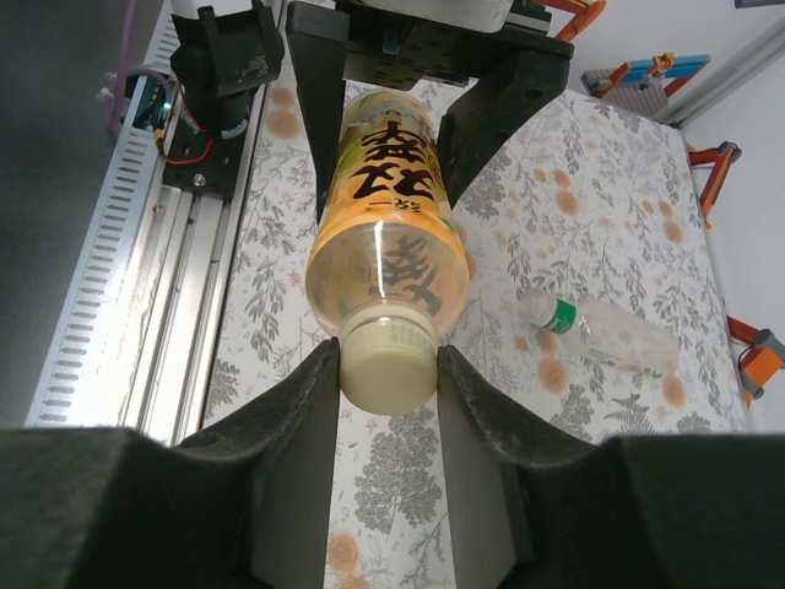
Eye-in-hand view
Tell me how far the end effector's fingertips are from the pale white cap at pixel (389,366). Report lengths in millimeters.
Approximately 11 millimetres.
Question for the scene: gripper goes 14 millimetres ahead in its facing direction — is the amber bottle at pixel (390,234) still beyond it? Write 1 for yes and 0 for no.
1
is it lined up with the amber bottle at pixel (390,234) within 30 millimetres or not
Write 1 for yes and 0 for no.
1
